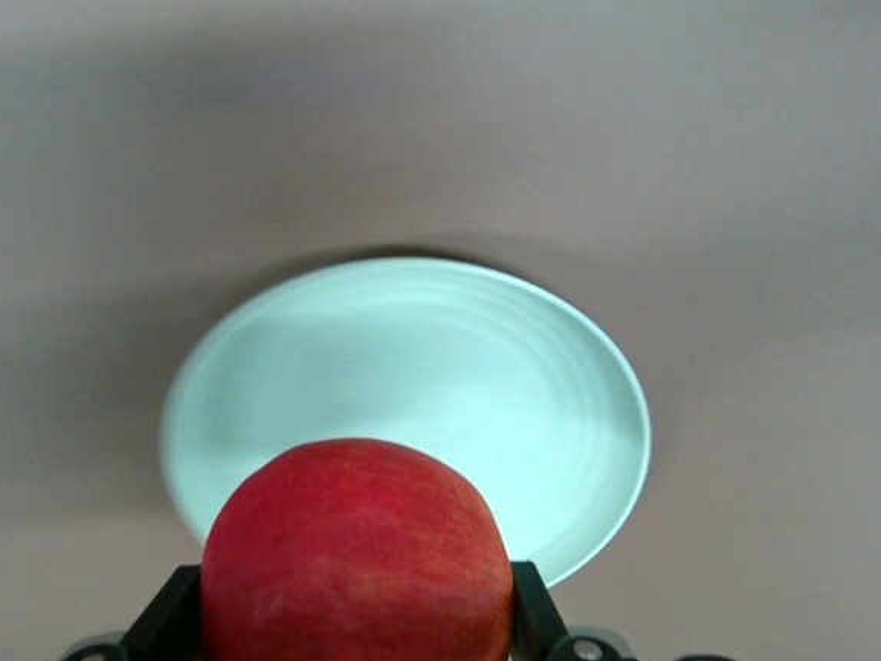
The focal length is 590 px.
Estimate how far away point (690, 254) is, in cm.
24.4
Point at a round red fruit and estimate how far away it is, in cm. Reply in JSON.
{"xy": [354, 580], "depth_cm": 11.8}
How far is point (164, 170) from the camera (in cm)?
22.7
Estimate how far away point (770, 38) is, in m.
0.20
